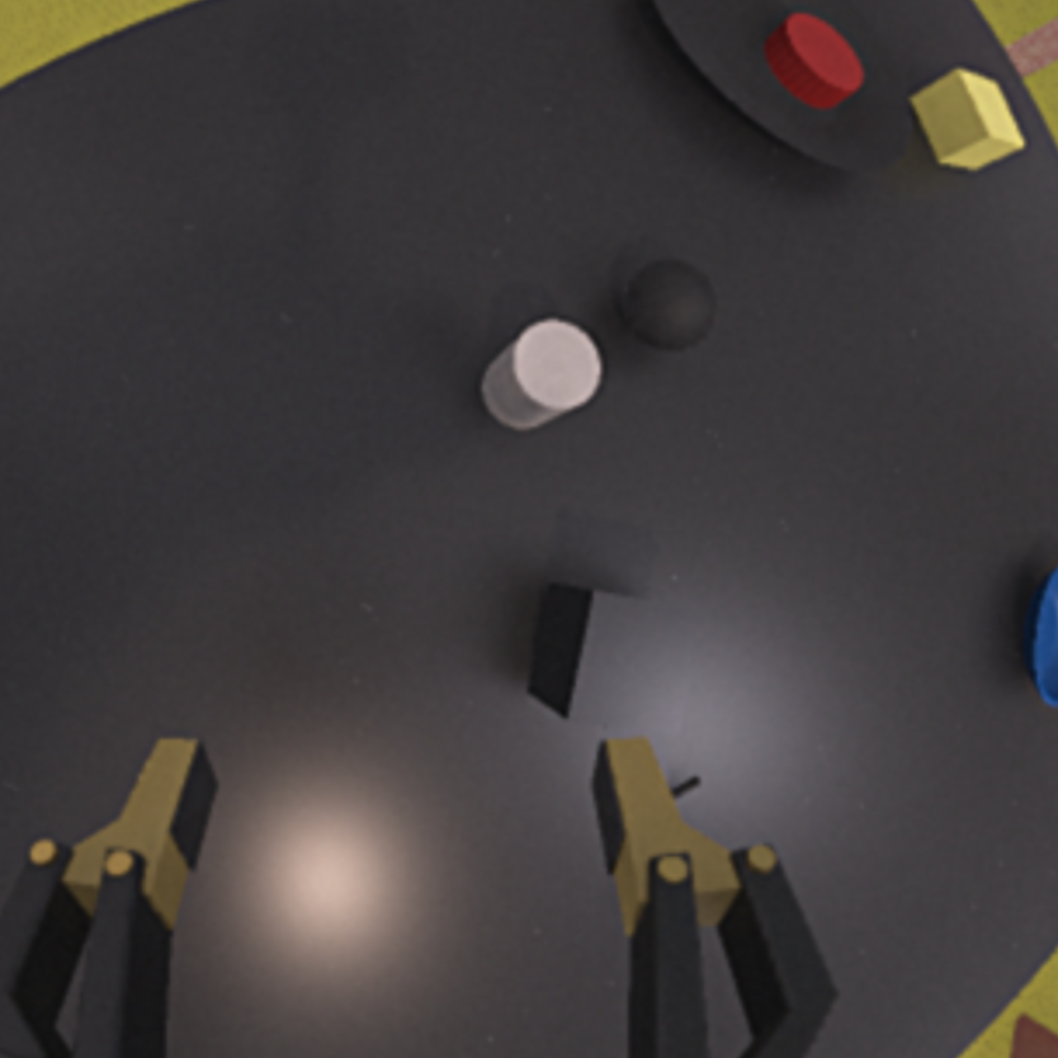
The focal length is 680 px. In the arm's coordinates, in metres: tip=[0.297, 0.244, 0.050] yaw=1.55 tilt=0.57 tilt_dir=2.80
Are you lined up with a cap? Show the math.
Cap: pixel (813, 60)
Spot straight below the gripper: (355, 651)
Offset right in the picture: about 0.235 m
Offset up in the picture: about 0.302 m
Picture right, in the arm's axes = (cos(yaw), sin(yaw)) = (cos(1.55), sin(1.55)) = (0.021, 1.000)
Picture up, in the arm's axes = (-sin(yaw), cos(yaw)) = (-1.000, 0.021)
Move = offset right * picture right + offset up * picture up = 0.235 * (0.021, 1.000) + 0.302 * (-1.000, 0.021) = (-0.297, 0.241) m
Target = tip + move = (0.297, 0.244) + (-0.297, 0.241) = (0.000, 0.485) m
Length of the move = sqrt((-0.297)^2 + 0.241^2) = 0.382 m
Lined up (within 0.02 m)? 0.382 >= 0.02, so no
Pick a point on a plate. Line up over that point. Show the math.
Plate: pixel (737, 22)
Spot straight below the gripper: (355, 651)
Offset right in the picture: about 0.206 m
Offset up in the picture: about 0.337 m
Picture right, in the arm's axes = (cos(yaw), sin(yaw)) = (cos(1.55), sin(1.55)) = (0.021, 1.000)
Picture up, in the arm's axes = (-sin(yaw), cos(yaw)) = (-1.000, 0.021)
Move = offset right * picture right + offset up * picture up = 0.206 * (0.021, 1.000) + 0.337 * (-1.000, 0.021) = (-0.333, 0.213) m
Target = tip + move = (0.297, 0.244) + (-0.333, 0.213) = (-0.036, 0.457) m
Length of the move = sqrt((-0.333)^2 + 0.213^2) = 0.395 m
Lined up already (within 0.02 m)? 0.395 >= 0.02, so no
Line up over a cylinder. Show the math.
Cylinder: pixel (542, 376)
Spot straight below the gripper: (355, 651)
Offset right in the picture: about 0.061 m
Offset up in the picture: about 0.095 m
Picture right, in the arm's axes = (cos(yaw), sin(yaw)) = (cos(1.55), sin(1.55)) = (0.021, 1.000)
Picture up, in the arm's axes = (-sin(yaw), cos(yaw)) = (-1.000, 0.021)
Move = offset right * picture right + offset up * picture up = 0.061 * (0.021, 1.000) + 0.095 * (-1.000, 0.021) = (-0.094, 0.063) m
Target = tip + move = (0.297, 0.244) + (-0.094, 0.063) = (0.203, 0.307) m
Length of the move = sqrt((-0.094)^2 + 0.063^2) = 0.113 m
Lined up already (within 0.02 m)? 0.113 >= 0.02, so no
